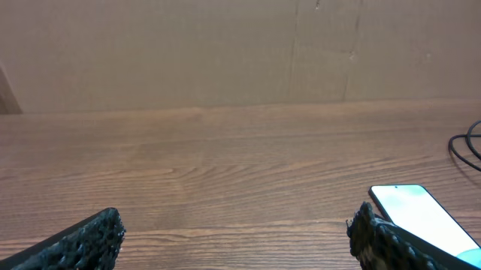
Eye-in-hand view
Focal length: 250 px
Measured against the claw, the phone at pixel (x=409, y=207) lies right.
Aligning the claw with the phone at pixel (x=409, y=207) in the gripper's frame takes 0.216 meters right and 0.146 meters down.
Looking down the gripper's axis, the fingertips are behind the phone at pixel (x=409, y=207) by 0.167 meters.
